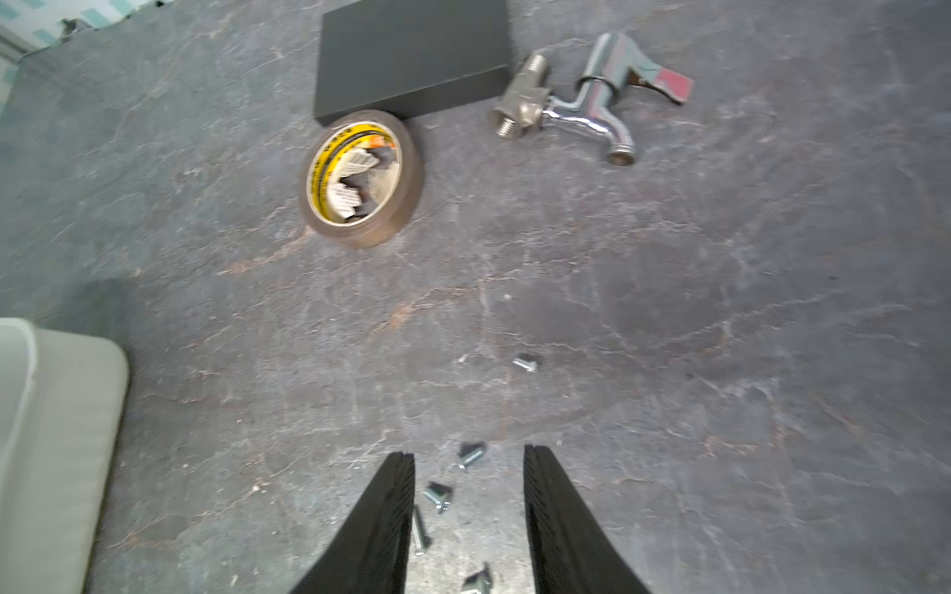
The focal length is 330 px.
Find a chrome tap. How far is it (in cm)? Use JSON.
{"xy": [619, 67], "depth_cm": 21.2}
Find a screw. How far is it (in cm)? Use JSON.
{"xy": [437, 493], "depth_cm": 20.4}
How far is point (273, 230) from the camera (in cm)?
29.2
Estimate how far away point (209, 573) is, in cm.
23.4
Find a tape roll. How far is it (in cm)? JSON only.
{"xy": [361, 176], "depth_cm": 27.3}
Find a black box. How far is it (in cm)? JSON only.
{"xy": [411, 56], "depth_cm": 26.0}
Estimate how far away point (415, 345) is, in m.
0.231
